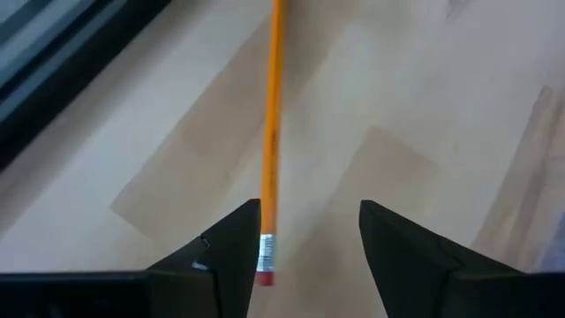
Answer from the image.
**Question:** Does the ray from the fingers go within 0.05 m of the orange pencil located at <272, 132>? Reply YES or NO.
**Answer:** YES

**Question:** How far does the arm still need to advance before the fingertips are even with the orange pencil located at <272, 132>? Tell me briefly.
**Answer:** Around 0.048 m to go.

